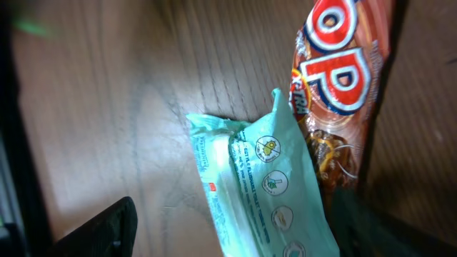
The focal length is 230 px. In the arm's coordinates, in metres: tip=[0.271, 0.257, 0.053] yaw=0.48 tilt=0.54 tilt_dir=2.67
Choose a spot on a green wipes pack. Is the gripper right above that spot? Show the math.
Green wipes pack: at (255, 170)
Where the gripper would land: (240, 197)
Error right in the image: about 0.007 m
Error up in the image: about 0.014 m
Image right, in the arm's axes = (cos(yaw), sin(yaw)) = (cos(0.48), sin(0.48)) = (0.887, 0.462)
Image up, in the arm's axes = (-sin(yaw), cos(yaw)) = (-0.462, 0.887)
Move = error right * image right + error up * image up = 0.007 * (0.887, 0.462) + 0.014 * (-0.462, 0.887) = (0.000, 0.016) m
New position = tip + move = (0.271, 0.257) + (0.000, 0.016) = (0.271, 0.273) m
Distance to move = sqrt(0.000^2 + 0.016^2) = 0.016 m
Lined up (within 0.02 m)? 0.016 < 0.02, so yes
